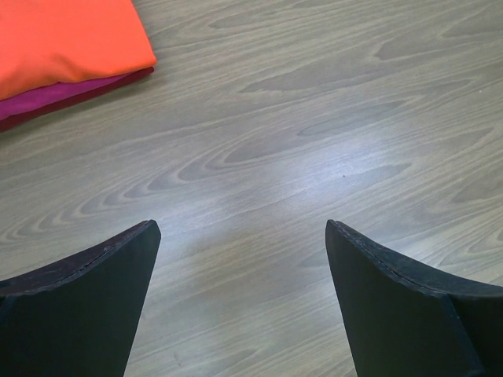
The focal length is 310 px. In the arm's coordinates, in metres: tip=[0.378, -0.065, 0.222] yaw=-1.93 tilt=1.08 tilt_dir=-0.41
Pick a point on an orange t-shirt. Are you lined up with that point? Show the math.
Orange t-shirt: at (63, 38)
Spot straight below the gripper: (231, 241)
Error right in the image ~ -0.161 m
Error up in the image ~ 0.183 m
Image right, in the arm's axes = (cos(yaw), sin(yaw)) = (cos(-1.93), sin(-1.93)) = (-0.352, -0.936)
Image up, in the arm's axes = (-sin(yaw), cos(yaw)) = (0.936, -0.352)
Move = error right * image right + error up * image up = -0.161 * (-0.352, -0.936) + 0.183 * (0.936, -0.352) = (0.228, 0.086) m
Goal = tip + move = (0.378, -0.065) + (0.228, 0.086) = (0.606, 0.021) m
Length of the move = sqrt(0.228**2 + 0.086**2) = 0.244 m
Lined up (within 0.02 m)? 0.244 >= 0.02, so no
